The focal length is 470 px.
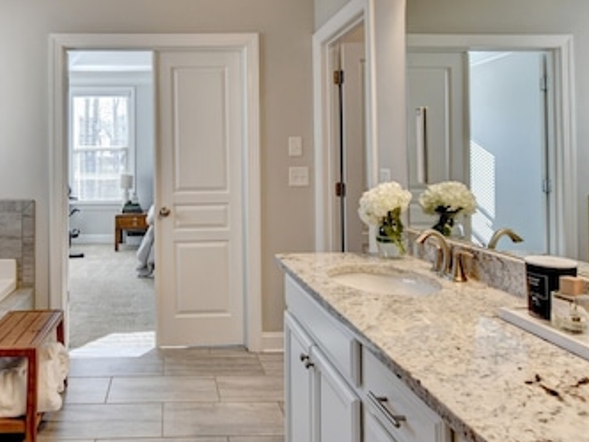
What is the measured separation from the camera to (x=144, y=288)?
4687 millimetres

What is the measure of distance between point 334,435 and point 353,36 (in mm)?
2340

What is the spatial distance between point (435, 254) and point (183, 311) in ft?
6.34

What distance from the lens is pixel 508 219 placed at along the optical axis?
168cm

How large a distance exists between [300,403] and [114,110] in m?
6.03

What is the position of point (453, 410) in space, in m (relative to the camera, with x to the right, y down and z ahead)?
(0.23, 0.29, 0.85)

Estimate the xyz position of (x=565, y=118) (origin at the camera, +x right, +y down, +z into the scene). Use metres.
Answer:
(0.71, -0.29, 1.42)

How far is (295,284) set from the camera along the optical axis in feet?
6.01

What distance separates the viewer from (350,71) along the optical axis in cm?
311

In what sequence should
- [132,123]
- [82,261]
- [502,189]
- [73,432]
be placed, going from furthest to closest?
[132,123], [82,261], [73,432], [502,189]

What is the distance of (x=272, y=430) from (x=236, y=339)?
3.39 feet

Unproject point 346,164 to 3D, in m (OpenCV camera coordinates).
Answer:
(0.31, -0.39, 3.20)

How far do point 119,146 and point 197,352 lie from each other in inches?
177

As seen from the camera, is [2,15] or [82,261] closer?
[2,15]

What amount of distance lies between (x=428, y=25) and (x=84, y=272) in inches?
182

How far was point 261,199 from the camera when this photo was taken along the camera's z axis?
3.20 metres

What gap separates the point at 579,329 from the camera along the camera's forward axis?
1203 mm

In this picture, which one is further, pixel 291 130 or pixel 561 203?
pixel 291 130

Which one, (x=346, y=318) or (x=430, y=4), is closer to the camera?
(x=346, y=318)

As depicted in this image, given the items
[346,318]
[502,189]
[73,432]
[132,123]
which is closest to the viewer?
[346,318]

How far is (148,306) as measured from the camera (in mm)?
4146

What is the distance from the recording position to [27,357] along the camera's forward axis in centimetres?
199

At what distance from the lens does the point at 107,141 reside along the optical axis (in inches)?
264
